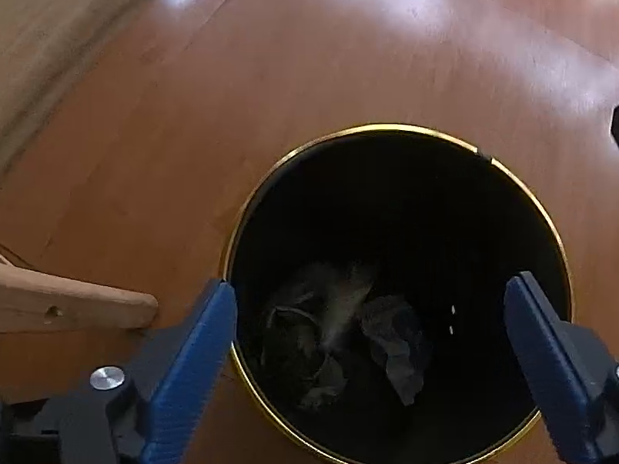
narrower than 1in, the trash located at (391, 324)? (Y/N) N
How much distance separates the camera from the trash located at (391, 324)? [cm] 48.1
